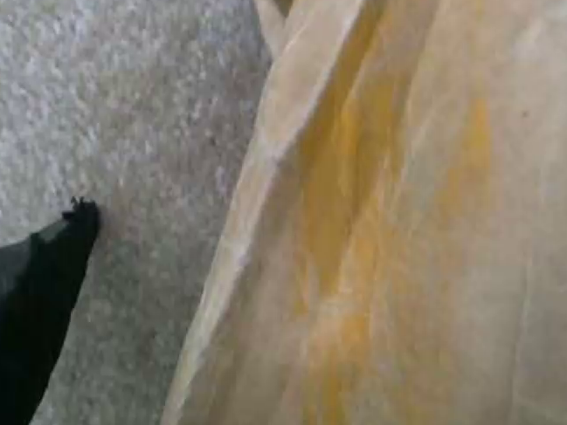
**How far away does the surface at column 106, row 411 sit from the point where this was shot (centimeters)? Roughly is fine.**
around 12 cm

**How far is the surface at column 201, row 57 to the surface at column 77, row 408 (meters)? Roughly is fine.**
around 0.09 m

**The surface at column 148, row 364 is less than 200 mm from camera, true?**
yep

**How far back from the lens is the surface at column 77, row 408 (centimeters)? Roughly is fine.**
around 12 cm

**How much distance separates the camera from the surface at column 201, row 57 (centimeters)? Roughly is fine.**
around 13 cm

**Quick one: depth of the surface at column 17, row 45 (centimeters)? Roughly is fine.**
around 13 cm

